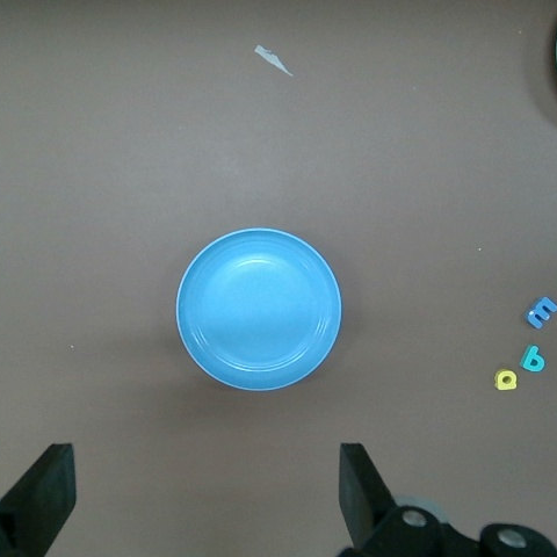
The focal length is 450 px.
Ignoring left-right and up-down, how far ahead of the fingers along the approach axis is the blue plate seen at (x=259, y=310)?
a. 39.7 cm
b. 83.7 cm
a. 39.7 cm
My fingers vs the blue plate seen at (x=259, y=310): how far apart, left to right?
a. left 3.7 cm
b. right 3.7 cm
b. right 3.7 cm
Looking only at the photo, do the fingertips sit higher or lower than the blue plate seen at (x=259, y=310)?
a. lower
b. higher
a. lower
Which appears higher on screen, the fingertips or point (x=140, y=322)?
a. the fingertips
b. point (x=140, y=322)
b. point (x=140, y=322)
